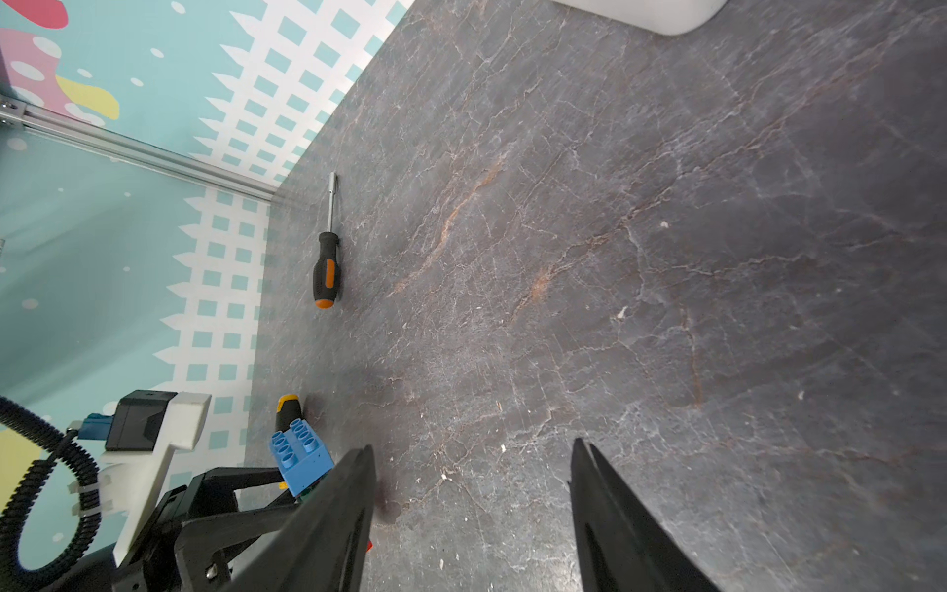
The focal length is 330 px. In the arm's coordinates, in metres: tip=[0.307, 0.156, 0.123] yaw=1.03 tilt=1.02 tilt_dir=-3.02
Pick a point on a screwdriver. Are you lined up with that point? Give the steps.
Screwdriver: at (326, 277)
Going straight down, the gripper lands at: (623, 437)
Offset right in the image ≈ -0.338 m
Offset up in the image ≈ 0.148 m
Image right, in the arm's axes = (cos(yaw), sin(yaw)) = (cos(1.03), sin(1.03)) = (0.515, 0.857)
Image up, in the arm's axes = (-sin(yaw), cos(yaw)) = (-0.857, 0.515)
Move = offset right · image right + offset up · image up = -0.338 · (0.515, 0.857) + 0.148 · (-0.857, 0.515) = (-0.301, -0.213) m
Goal = tip + move = (0.307, 0.156) + (-0.301, -0.213) = (0.006, -0.057) m
Length of the move = √((-0.301)² + (-0.213)²) = 0.369 m
Lined up (within 0.02 m)? 0.369 ≥ 0.02, so no
